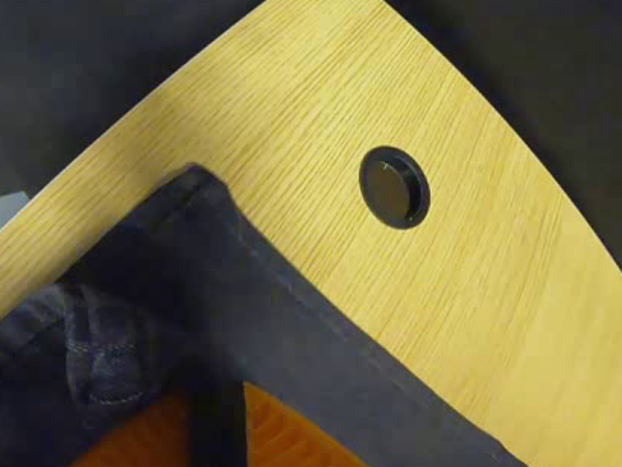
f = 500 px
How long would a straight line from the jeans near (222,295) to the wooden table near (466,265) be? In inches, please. 6.6
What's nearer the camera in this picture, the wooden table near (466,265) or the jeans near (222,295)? jeans
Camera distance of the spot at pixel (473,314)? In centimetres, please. 29.4
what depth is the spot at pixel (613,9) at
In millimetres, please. 251
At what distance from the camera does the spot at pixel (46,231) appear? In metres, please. 0.175
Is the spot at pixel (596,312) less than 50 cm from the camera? yes
